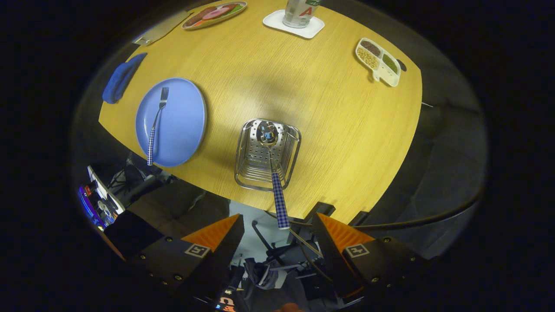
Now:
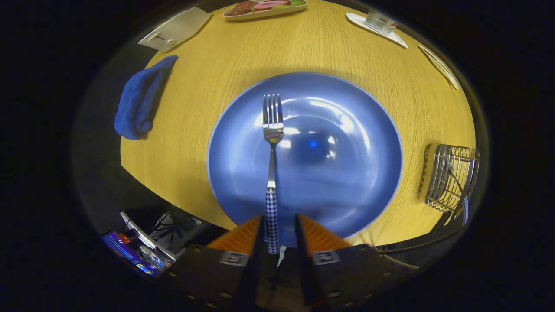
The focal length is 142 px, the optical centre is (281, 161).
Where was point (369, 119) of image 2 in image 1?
[197, 99]
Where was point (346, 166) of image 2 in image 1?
[184, 124]
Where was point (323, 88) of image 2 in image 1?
[182, 85]
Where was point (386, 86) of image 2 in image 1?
[231, 76]
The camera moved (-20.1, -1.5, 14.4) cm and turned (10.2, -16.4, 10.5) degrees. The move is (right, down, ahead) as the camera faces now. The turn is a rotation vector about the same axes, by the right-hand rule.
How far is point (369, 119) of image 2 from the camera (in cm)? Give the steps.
Match in image 1: (197, 99)
Lens distortion: too large to triangulate
Estimated depth ≈ 12.4 cm
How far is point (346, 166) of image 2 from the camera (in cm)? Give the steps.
Match in image 1: (184, 124)
Lens distortion: too large to triangulate
Estimated depth ≈ 14.4 cm
